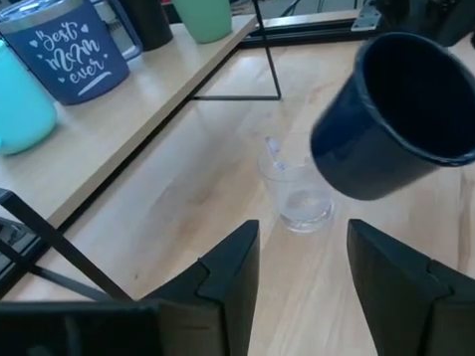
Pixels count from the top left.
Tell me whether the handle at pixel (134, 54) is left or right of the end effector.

Left.

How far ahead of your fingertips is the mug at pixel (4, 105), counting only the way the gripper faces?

About 20.9 centimeters.

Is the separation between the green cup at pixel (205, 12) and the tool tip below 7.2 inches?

No.

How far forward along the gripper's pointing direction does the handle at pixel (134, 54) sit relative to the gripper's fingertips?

About 37.2 centimeters.

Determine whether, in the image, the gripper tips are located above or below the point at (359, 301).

Above.

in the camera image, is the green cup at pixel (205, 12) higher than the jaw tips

Yes.

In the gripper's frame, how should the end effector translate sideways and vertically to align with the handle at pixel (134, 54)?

20.3 centimeters left, then 6.8 centimeters up.

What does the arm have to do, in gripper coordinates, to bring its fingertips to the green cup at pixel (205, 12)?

9.9 centimeters left, then 11.7 centimeters up, then 35.5 centimeters forward.

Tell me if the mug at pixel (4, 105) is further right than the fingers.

No.

